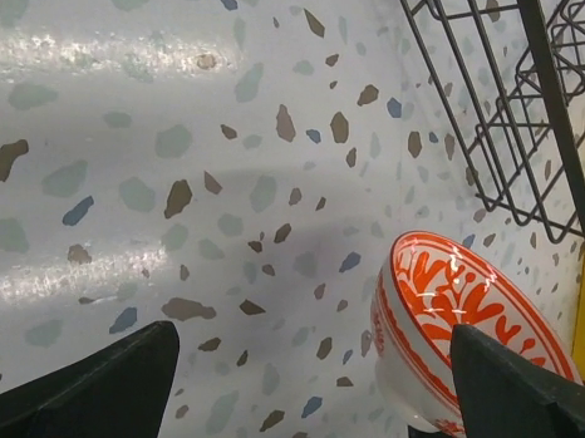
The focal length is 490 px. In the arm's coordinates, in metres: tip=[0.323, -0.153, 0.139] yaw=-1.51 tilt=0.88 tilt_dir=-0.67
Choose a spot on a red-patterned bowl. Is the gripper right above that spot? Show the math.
Red-patterned bowl: pixel (436, 285)
Where the gripper would land: (158, 252)
Gap right in the picture: about 0.111 m
Gap up in the picture: about -0.018 m
Picture right, in the arm's axes = (cos(yaw), sin(yaw)) = (cos(-1.51), sin(-1.51)) = (0.061, -0.998)
Picture up, in the arm's axes = (-sin(yaw), cos(yaw)) = (0.998, 0.061)
Move = gap right * picture right + gap up * picture up = 0.111 * (0.061, -0.998) + (-0.018) * (0.998, 0.061) = (-0.011, -0.112) m
Goal = tip + move = (0.323, -0.153) + (-0.011, -0.112) = (0.312, -0.265) m
Length of the move = sqrt((-0.011)^2 + (-0.112)^2) = 0.113 m
Lined up (within 0.02 m)? 0.113 >= 0.02, so no
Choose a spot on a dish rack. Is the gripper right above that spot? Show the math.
Dish rack: pixel (547, 106)
Where the gripper would land: (158, 252)
Gap right in the picture: about 0.163 m
Gap up in the picture: about 0.073 m
Picture right, in the arm's axes = (cos(yaw), sin(yaw)) = (cos(-1.51), sin(-1.51)) = (0.061, -0.998)
Picture up, in the arm's axes = (-sin(yaw), cos(yaw)) = (0.998, 0.061)
Move = gap right * picture right + gap up * picture up = 0.163 * (0.061, -0.998) + 0.073 * (0.998, 0.061) = (0.083, -0.158) m
Goal = tip + move = (0.323, -0.153) + (0.083, -0.158) = (0.406, -0.311) m
Length of the move = sqrt(0.083^2 + (-0.158)^2) = 0.178 m
Lined up (within 0.02 m)? 0.178 >= 0.02, so no
